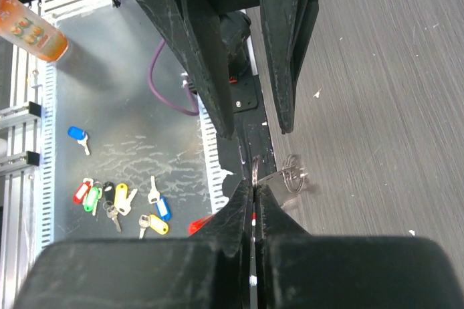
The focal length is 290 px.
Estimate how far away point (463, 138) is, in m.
0.465
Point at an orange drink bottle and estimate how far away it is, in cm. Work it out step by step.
Location: (7, 17)
Opposite edges: (10, 41), (29, 9)
Span in the image = √((29 − 10)² + (41 − 9)²) = 37 px
Real span ≈ 7.6 cm
Distance from the camera = focal length × real span / span in the image = 290 × 7.6 / 37 = 59.6 cm
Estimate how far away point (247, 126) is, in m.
0.542
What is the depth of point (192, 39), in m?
0.129
